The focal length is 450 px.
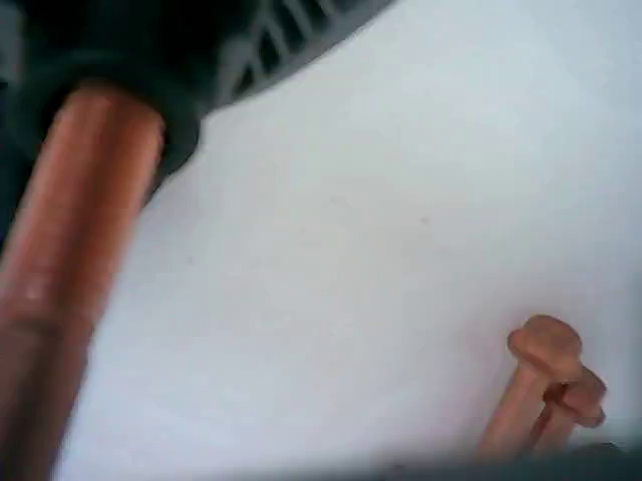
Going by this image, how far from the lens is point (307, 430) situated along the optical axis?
0.476 feet

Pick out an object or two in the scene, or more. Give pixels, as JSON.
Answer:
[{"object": "sleeve", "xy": [75, 231]}]

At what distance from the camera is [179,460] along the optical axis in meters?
0.140
